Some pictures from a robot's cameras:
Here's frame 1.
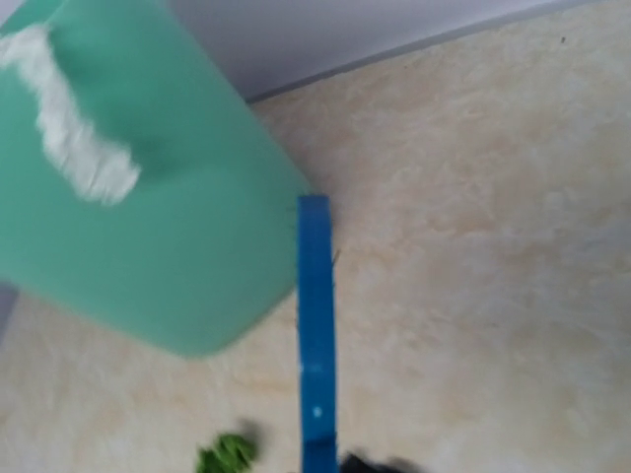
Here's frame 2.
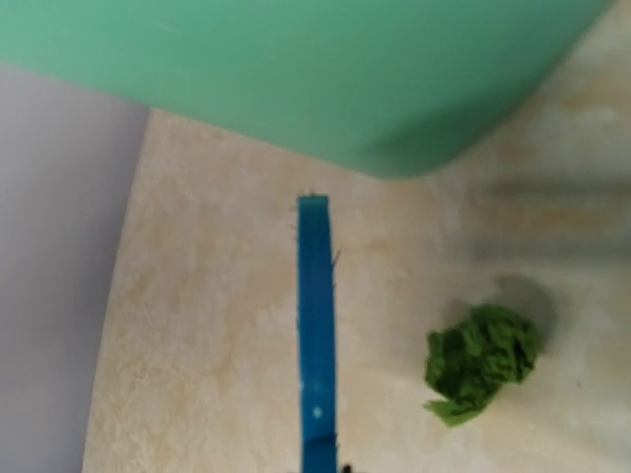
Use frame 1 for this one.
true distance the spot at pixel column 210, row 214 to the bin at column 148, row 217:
4.1 cm.
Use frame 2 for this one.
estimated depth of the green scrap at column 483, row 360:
18.1 cm.
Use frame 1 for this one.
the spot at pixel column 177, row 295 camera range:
33.5 cm.
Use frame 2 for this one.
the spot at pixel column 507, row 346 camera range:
16.9 cm.
